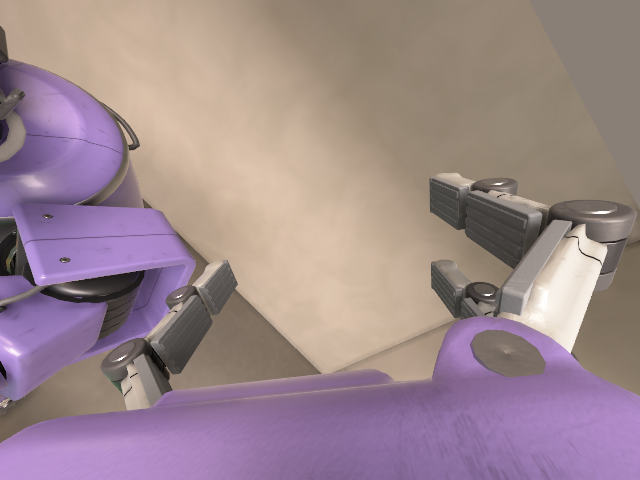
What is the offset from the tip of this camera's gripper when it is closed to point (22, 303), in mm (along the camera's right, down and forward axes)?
(-287, 50, 70)

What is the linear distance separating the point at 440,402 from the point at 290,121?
153.8cm

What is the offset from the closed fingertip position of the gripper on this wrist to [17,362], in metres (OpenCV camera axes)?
(-0.260, 0.094, 0.046)

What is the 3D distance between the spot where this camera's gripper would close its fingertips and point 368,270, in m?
1.556

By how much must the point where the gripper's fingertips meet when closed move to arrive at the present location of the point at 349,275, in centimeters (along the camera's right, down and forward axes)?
(21.5, 25.4, 154.9)

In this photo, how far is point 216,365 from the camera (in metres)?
1.495

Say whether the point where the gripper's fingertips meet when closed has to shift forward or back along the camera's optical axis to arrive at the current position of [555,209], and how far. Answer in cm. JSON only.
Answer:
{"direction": "back", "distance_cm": 8.5}

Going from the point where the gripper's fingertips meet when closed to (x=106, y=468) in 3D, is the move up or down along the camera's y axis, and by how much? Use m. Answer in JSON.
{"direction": "down", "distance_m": 0.017}

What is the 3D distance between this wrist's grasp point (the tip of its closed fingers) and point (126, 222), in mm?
294

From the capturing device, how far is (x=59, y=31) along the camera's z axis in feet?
4.670

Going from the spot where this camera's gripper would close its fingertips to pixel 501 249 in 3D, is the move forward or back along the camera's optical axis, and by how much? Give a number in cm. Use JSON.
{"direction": "back", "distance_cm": 6.9}

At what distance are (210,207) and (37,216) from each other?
157.2 centimetres

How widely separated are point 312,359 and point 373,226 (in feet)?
4.620

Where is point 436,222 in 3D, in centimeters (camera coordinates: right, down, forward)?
(73.0, -11.0, 142.8)

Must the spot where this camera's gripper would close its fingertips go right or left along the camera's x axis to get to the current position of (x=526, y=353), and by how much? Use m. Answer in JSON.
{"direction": "right", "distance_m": 0.022}

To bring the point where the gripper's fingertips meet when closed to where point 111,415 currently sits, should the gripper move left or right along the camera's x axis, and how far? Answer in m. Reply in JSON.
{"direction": "left", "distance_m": 0.036}

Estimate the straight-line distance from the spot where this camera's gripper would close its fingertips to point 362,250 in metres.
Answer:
1.482

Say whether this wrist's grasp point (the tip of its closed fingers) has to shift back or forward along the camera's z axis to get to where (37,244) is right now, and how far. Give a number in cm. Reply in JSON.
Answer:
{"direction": "forward", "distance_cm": 6.9}

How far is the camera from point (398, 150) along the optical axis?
4.311 feet

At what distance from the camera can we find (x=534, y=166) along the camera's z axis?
121.8 cm
